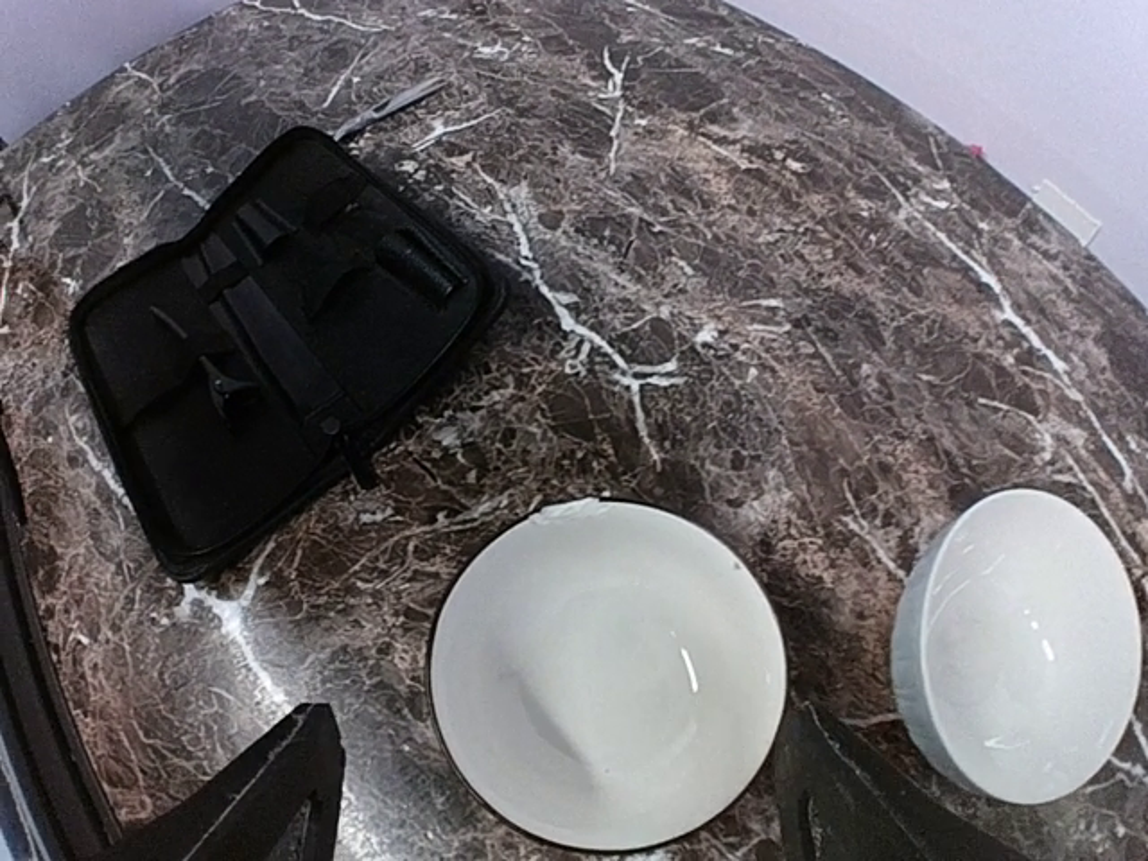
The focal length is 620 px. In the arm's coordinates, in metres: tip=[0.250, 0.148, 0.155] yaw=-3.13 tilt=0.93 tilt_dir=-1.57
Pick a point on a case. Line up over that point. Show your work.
Case: pixel (253, 357)
Where the gripper would land: (557, 738)
Offset right in the image ≈ -0.158 m
Offset up in the image ≈ 0.175 m
Image right, in the arm's axes = (cos(yaw), sin(yaw)) = (cos(-3.13), sin(-3.13)) = (-1.000, -0.012)
Image up, in the arm's axes = (-sin(yaw), cos(yaw)) = (0.012, -1.000)
Move = offset right × image right + offset up × image up = -0.158 × (-1.000, -0.012) + 0.175 × (0.012, -1.000) = (0.160, -0.173) m
Target = tip + move = (0.250, 0.148) + (0.160, -0.173) = (0.410, -0.025) m
Length of the move = √(0.160² + (-0.173)²) = 0.236 m
Lined up to begin with (within 0.02 m)? 0.236 ≥ 0.02, so no
